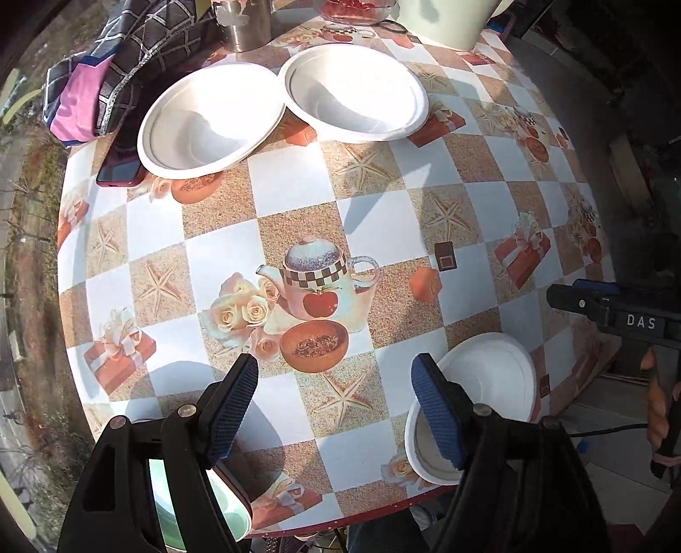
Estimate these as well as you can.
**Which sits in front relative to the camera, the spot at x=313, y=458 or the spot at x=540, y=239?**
spot at x=313, y=458

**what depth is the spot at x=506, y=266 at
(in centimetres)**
25.4

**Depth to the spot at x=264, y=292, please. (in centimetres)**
22.3

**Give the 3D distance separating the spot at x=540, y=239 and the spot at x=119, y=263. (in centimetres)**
50.0

